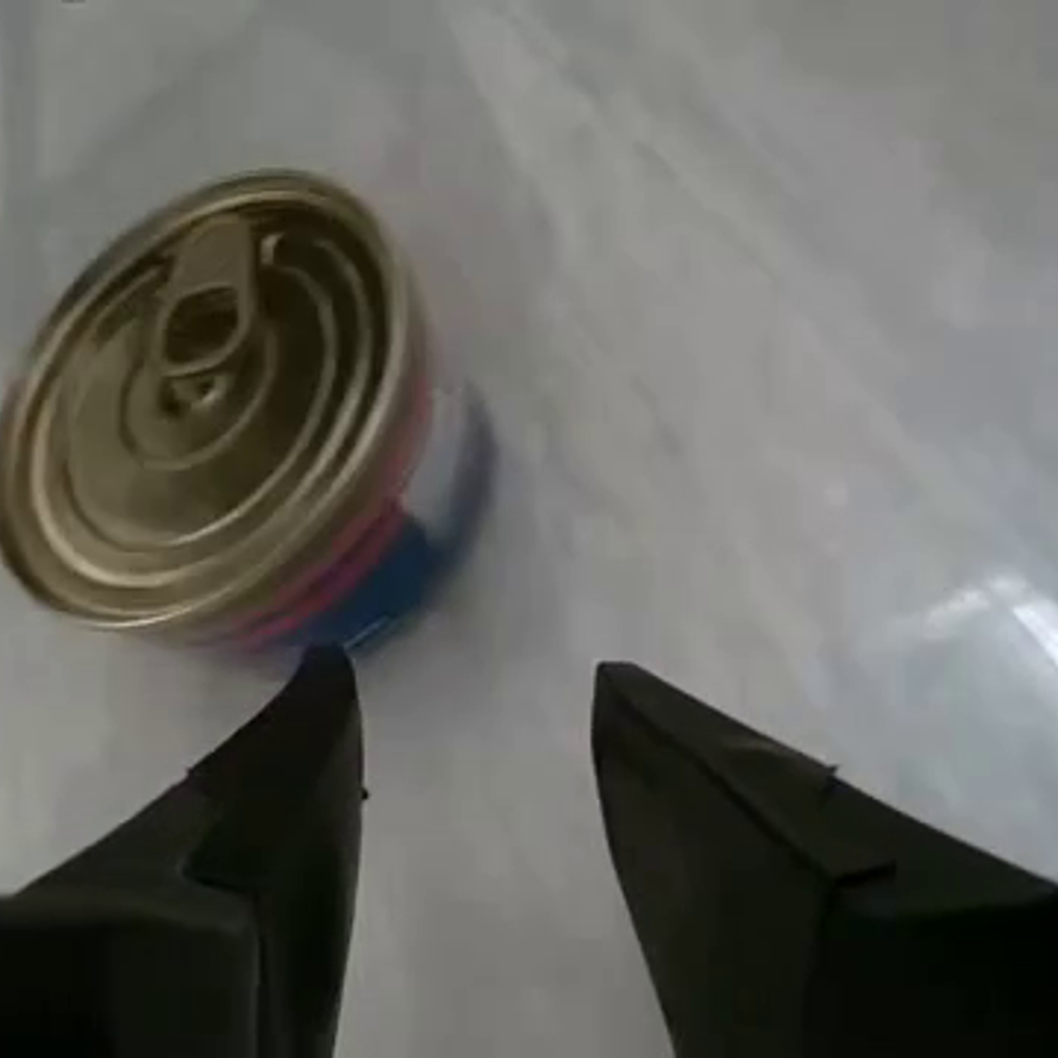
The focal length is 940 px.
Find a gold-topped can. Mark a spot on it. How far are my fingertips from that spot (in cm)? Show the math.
Where the fingertips would meet: pixel (485, 693), depth ~ 10.9 cm
Gold-topped can: pixel (245, 445), depth ~ 14.5 cm
Ahead = object depth - fingertip depth = 14.5 - 10.9 = 3.6 cm
Right of the fingertips ~ -3.3 cm
Down from the fingertips ~ -3.2 cm
Straight-line distance = sqrt(ahead**2 + right**2 + down**2) = sqrt(3.6**2 + (-3.3)**2 + (-3.2)**2) = 5.8 cm
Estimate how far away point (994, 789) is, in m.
0.118
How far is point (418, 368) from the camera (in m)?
0.143
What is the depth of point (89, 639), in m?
0.204
